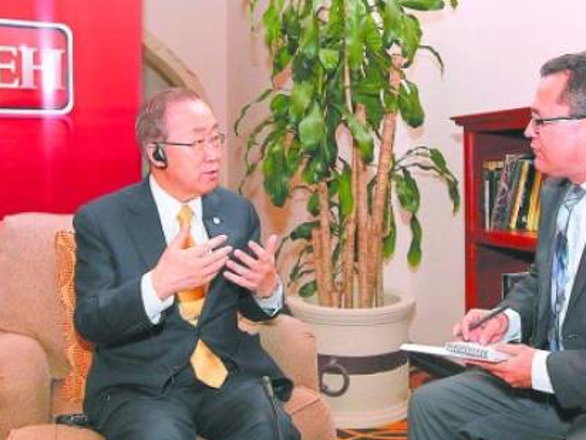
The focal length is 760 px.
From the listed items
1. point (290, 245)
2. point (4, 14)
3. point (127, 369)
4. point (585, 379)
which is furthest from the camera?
point (290, 245)

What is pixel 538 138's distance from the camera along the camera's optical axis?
1.80 metres

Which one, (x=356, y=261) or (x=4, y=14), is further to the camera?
(x=356, y=261)

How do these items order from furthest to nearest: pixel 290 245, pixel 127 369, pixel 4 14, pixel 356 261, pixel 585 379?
pixel 290 245 → pixel 356 261 → pixel 4 14 → pixel 127 369 → pixel 585 379

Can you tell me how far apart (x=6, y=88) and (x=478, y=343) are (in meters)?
1.91

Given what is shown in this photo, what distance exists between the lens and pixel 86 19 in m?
2.88

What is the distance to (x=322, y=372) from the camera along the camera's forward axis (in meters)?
3.17

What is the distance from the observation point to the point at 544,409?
1887 millimetres

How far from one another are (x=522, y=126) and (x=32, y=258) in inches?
62.7

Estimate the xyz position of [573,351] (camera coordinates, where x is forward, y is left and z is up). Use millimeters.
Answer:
(1654, -616, -287)

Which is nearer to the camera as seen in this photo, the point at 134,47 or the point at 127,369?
the point at 127,369

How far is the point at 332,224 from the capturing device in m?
3.38

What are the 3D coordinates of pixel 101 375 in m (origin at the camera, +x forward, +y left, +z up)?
(1.97, 0.48, -0.39)

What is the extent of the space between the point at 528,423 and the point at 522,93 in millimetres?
1561

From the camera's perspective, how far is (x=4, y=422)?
6.31 feet

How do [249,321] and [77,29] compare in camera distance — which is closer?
[249,321]

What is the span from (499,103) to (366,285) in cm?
95

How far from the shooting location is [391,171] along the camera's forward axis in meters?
3.14

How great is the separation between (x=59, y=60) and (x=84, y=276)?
1.19 metres

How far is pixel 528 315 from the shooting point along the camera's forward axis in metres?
2.02

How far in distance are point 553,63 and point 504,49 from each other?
1424 millimetres

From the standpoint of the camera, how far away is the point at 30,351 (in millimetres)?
2094

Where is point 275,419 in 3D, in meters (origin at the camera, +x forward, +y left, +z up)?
(1.83, 0.04, -0.47)
